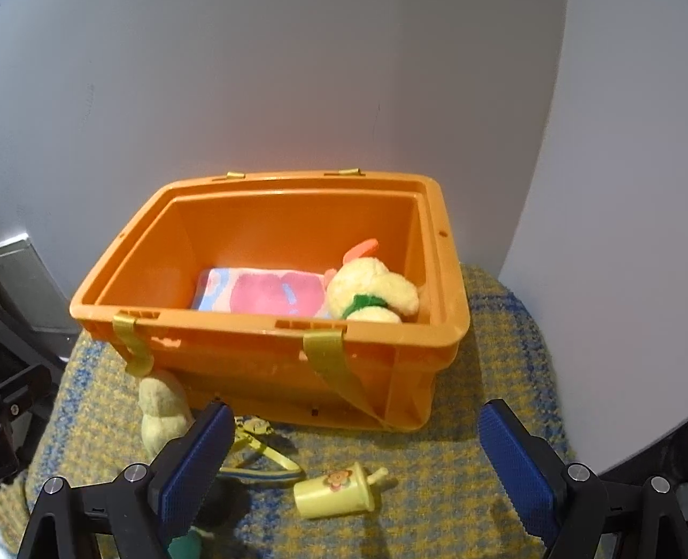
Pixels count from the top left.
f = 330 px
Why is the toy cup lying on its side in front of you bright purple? The toy cup isn't purple; it's pale yellow.
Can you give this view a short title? Orange bin on a checked fabric seat
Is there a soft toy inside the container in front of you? Yes, there is.
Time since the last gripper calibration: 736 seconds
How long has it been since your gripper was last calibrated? 736 seconds
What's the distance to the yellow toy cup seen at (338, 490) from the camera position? ~20.5 cm
